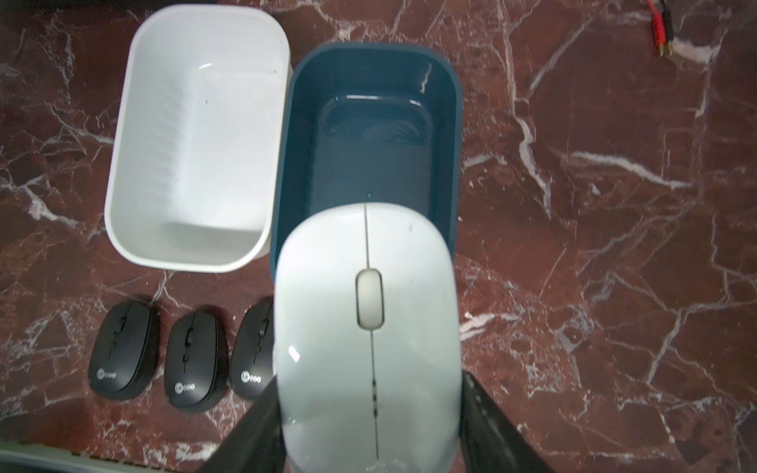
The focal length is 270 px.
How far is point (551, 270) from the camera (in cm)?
29.4
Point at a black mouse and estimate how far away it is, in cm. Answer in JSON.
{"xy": [124, 352], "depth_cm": 28.0}
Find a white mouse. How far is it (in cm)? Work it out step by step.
Pixel: (366, 352)
Opposite edges: (275, 337), (458, 337)
Apparent size = 458 - 275 = 183 px
Real size ≈ 5.6 cm
Depth = focal length · real size / apparent size = 270 · 5.6 / 183 = 8.3 cm
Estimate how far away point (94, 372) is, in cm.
27.7
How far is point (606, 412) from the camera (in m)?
0.28
